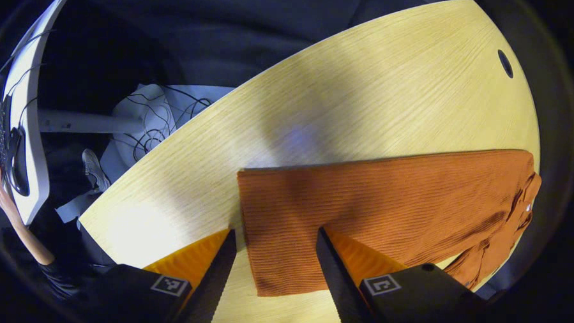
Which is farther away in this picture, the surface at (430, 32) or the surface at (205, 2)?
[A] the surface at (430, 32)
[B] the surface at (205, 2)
B
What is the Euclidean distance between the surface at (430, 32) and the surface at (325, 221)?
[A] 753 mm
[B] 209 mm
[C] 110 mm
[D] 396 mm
B
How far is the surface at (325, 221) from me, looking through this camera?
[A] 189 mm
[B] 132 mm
B
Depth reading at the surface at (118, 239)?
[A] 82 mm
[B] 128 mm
B
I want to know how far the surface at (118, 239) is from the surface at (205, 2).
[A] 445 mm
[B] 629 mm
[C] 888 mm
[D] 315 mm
B
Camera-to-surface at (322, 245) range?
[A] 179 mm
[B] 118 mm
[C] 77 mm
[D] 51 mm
B
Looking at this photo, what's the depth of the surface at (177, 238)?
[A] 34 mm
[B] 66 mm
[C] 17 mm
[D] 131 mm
D
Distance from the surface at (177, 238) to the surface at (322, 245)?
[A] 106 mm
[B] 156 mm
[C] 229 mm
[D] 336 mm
A
